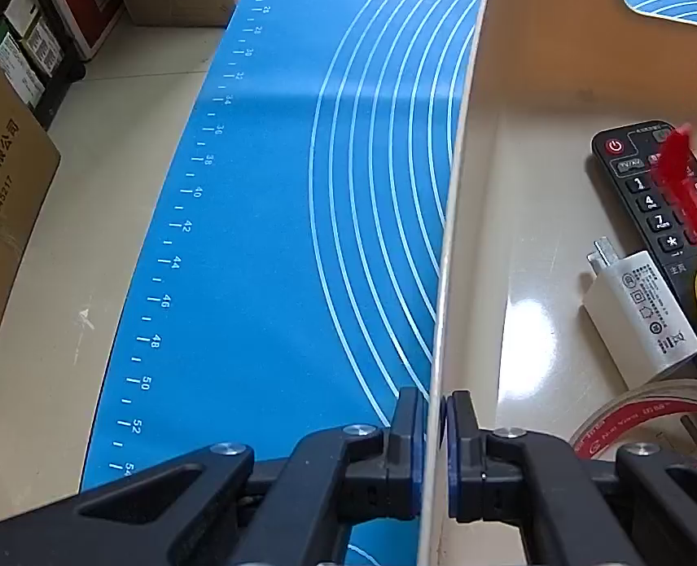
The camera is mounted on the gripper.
| the surface at [42, 437] camera range (centimetres) | 72.7 |
| camera depth of the surface at [373, 394] (centimetres) | 24.3 |
| sensor-to-surface at [586, 311] distance (centimetres) | 24.4 |
| distance the surface at [170, 177] to the surface at [378, 409] (centimetres) | 16.0 |
| depth reading for the surface at [378, 409] (centimetres) | 24.0 |
| depth at the surface at [502, 59] (centimetres) | 25.3 |
| the surface at [170, 177] camera depth (centimetres) | 30.4 |
| the surface at [260, 78] depth from viewpoint (centimetres) | 32.7 |
